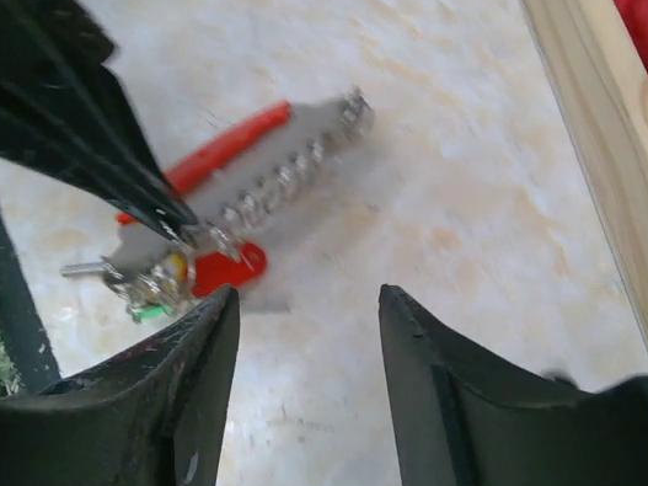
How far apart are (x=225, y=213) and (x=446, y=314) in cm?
12.1

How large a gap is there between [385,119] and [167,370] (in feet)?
0.759

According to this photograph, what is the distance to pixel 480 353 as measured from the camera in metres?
0.091

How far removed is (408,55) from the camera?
11.73 inches

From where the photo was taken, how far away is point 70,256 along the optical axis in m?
0.272

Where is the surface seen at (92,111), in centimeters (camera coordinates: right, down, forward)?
(-7.8, -4.5, 16.1)

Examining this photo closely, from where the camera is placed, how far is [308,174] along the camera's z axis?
237 millimetres

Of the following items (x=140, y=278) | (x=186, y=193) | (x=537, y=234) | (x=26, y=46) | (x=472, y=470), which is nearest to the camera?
(x=472, y=470)

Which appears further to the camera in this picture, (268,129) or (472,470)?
(268,129)

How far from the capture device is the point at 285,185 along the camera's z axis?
0.731 feet

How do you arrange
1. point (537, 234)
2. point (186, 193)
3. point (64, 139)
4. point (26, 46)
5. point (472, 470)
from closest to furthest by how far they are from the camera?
point (472, 470), point (26, 46), point (64, 139), point (186, 193), point (537, 234)

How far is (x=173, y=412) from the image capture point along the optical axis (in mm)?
79

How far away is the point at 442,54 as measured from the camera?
0.971 feet

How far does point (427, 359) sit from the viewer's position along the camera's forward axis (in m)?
0.088

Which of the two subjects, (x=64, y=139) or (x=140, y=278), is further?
(x=140, y=278)

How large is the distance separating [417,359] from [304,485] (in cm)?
16.0

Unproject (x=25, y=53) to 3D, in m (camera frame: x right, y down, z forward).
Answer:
(-0.088, -0.056, 0.139)

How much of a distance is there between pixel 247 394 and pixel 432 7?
0.858 ft

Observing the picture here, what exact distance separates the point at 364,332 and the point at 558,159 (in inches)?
5.75

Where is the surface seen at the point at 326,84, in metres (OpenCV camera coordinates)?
(0.001, -0.098, 0.296)

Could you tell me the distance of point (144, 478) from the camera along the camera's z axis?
2.62 inches

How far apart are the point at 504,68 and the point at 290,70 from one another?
0.132 m

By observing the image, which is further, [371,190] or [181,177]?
[371,190]
